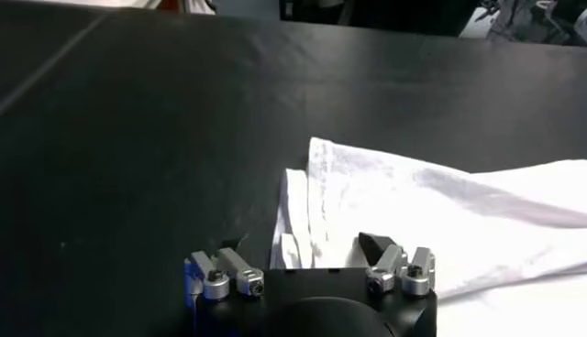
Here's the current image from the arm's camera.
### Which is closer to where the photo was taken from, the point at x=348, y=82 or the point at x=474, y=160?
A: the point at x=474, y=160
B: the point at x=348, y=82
A

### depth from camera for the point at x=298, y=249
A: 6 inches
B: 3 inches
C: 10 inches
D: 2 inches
C

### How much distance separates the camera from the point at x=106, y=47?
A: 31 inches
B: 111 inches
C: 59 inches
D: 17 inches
D

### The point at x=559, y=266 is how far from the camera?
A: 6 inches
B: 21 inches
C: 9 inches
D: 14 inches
C

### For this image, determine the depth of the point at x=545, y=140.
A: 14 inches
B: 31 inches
A

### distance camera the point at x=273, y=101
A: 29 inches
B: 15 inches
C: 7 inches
B

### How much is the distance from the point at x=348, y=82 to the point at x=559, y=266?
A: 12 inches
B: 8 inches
A

